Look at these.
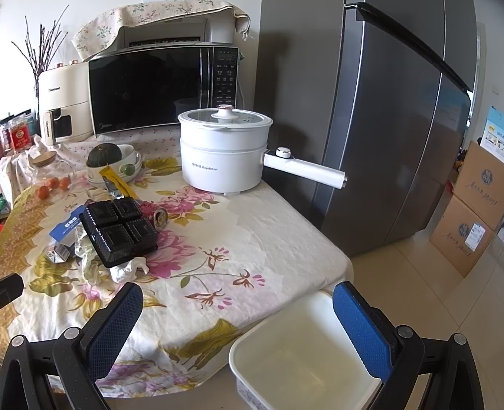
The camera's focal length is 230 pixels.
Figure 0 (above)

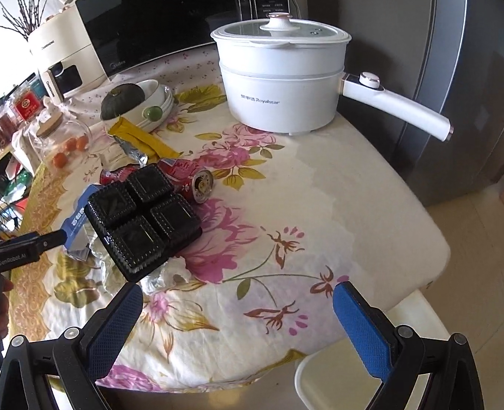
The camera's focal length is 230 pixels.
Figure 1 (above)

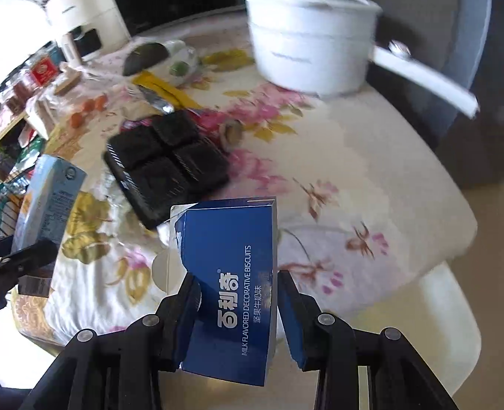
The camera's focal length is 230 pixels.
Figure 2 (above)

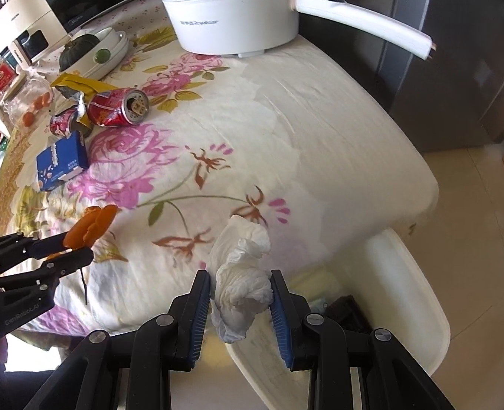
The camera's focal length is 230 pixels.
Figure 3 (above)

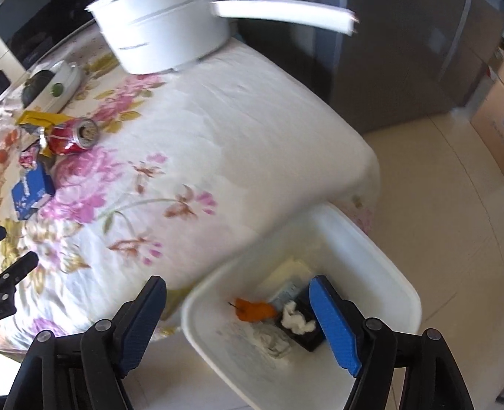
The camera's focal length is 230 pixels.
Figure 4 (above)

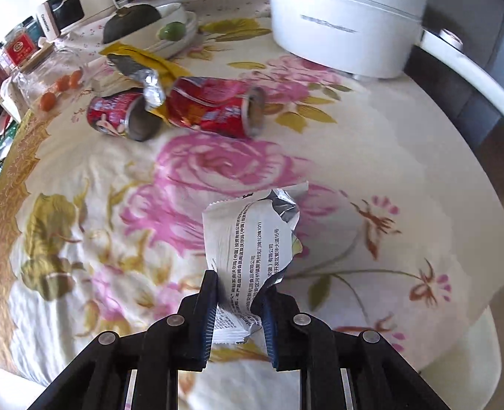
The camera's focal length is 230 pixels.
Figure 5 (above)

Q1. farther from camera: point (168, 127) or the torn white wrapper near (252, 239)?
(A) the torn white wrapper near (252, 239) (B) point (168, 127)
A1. B

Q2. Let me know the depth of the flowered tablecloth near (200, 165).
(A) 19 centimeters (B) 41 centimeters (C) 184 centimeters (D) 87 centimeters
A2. A

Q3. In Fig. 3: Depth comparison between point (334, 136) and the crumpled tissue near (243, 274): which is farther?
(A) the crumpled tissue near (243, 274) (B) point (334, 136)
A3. B

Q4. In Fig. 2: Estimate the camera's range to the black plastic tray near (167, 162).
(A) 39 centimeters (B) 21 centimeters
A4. B

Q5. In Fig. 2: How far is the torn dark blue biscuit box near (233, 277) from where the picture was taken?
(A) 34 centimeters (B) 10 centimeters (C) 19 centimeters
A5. B

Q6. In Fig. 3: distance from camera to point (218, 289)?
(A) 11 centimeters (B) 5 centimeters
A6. A

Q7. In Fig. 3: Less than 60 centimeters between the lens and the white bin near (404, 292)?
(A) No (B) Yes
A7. B

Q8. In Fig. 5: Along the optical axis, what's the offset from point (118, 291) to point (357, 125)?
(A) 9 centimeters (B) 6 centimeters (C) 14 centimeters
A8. B

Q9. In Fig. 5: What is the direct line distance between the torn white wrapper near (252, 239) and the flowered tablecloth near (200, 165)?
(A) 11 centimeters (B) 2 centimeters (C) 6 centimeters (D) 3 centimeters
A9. A

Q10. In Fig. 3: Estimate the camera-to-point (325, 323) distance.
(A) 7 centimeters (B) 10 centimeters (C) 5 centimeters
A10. A

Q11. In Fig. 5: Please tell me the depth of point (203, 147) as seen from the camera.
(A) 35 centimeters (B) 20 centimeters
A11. B

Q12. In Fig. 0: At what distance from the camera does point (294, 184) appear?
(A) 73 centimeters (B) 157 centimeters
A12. A

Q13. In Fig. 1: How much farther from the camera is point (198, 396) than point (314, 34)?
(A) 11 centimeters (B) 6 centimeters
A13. A

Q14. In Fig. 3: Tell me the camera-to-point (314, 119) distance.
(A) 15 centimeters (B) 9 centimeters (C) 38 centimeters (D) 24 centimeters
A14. D

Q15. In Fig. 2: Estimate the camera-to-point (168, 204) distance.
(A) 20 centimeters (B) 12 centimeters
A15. A

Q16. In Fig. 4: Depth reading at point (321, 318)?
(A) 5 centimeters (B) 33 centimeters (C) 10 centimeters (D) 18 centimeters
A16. C

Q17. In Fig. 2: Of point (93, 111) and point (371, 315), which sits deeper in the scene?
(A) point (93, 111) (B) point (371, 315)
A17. A

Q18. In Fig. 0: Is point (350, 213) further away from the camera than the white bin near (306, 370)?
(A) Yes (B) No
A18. A

